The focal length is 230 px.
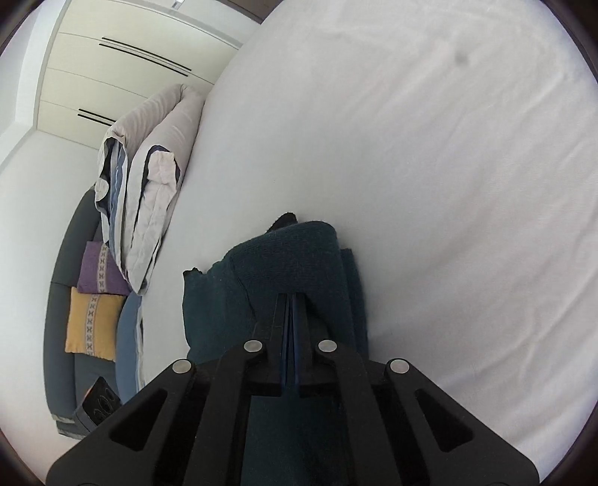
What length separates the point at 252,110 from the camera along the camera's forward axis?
302 millimetres

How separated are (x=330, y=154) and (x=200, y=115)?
91.2 centimetres

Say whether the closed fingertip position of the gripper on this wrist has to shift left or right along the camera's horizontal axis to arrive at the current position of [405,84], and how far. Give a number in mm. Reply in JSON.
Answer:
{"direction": "right", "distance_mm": 69}

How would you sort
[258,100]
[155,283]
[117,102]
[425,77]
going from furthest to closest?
[117,102] > [155,283] > [258,100] > [425,77]

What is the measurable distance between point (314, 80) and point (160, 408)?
26.4cm

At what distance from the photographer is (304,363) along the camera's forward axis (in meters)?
0.07

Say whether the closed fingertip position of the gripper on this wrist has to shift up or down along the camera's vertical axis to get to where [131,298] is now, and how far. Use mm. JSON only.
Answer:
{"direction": "down", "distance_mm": 247}

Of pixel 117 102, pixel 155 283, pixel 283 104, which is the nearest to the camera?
pixel 283 104

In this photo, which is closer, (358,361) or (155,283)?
(358,361)

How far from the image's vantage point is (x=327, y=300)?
0.11 meters

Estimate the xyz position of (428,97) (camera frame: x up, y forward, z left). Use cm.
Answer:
(7.9, 9.0, -7.5)

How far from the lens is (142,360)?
737 millimetres

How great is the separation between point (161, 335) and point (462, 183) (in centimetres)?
56.2

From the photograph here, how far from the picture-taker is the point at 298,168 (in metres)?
0.17

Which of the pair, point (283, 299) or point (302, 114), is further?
point (302, 114)

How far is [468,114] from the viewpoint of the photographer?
2.82 inches

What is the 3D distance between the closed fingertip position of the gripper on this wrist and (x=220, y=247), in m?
0.15

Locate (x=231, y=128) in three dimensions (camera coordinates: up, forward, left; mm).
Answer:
(198, 352, 102)

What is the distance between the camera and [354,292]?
0.363 feet

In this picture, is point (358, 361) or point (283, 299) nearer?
point (358, 361)

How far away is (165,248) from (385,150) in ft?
2.00

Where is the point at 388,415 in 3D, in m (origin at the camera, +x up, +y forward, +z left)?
(-0.056, 0.054, -0.032)

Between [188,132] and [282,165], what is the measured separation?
24.93 inches

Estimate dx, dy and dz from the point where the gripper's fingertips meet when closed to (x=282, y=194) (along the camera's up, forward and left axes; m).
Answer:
(0.074, 0.047, 0.008)

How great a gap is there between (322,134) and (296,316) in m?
0.13

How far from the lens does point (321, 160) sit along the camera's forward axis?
150 mm

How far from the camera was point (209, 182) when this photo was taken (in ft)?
1.18
